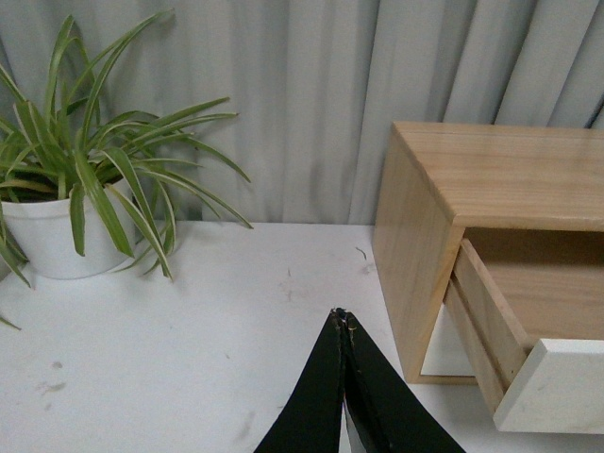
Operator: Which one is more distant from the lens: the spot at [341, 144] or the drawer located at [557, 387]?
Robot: the spot at [341, 144]
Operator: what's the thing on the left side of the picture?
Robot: a potted plant with long striped leaves
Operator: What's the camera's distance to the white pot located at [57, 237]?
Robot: Its depth is about 0.461 m.
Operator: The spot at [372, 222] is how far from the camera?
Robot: Around 0.668 m.
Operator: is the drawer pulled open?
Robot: yes, it's open
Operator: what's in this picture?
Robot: a leafy potted plant and a wooden cabinet with an open drawer sit on a white surface in front of a grey curtain, with a dark pointed gripper at the bottom.
